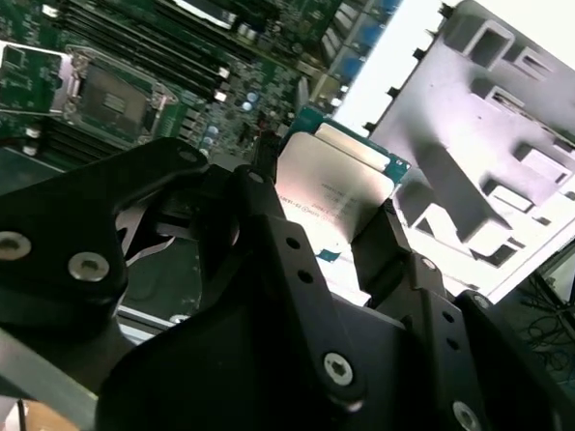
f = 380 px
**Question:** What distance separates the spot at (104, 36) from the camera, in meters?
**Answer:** 0.319

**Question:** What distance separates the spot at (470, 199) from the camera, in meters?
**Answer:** 0.305

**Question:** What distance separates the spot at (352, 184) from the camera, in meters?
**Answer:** 0.145

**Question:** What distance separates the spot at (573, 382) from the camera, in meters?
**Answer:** 1.934

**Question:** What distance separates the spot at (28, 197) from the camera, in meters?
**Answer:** 0.072

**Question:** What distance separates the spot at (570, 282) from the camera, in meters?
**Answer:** 1.421

